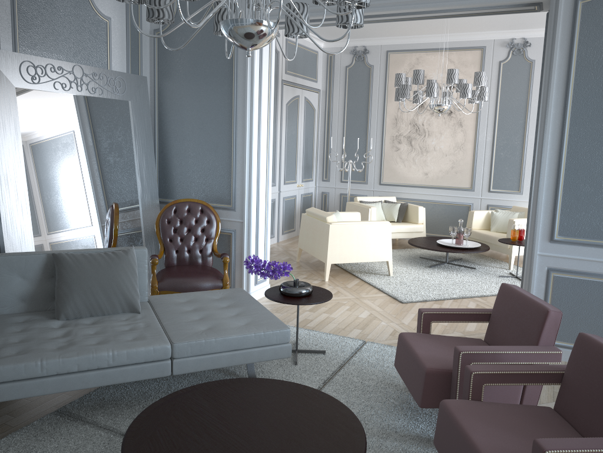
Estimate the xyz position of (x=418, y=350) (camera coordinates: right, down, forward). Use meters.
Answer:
(0.55, 0.62, 2.43)

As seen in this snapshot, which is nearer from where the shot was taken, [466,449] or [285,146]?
[466,449]

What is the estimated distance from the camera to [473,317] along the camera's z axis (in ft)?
8.84

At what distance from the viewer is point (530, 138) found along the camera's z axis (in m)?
6.51

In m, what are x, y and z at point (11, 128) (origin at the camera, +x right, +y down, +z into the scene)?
(-1.78, -0.54, 3.20)

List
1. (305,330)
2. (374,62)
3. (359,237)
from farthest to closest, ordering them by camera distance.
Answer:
1. (374,62)
2. (359,237)
3. (305,330)

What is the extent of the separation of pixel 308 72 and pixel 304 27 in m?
4.91

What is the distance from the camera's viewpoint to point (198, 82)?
4.20 meters

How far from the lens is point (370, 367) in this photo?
10.0ft

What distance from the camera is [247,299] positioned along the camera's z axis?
3085 mm

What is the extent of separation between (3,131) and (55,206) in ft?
1.89

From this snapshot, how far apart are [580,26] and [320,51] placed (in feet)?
15.8

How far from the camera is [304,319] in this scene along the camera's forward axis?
387 cm

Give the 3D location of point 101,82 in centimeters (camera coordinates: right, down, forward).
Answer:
(-147, -99, 385)

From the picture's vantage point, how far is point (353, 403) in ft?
8.62

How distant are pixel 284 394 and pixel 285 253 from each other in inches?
155

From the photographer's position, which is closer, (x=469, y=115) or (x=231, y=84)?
(x=231, y=84)

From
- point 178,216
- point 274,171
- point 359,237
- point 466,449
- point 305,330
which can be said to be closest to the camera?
point 466,449

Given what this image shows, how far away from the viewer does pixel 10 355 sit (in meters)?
2.20

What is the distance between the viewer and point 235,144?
162 inches

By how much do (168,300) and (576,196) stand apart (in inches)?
98.3

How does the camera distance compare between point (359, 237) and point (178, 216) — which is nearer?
point (178, 216)

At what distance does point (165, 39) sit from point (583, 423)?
3.90 meters
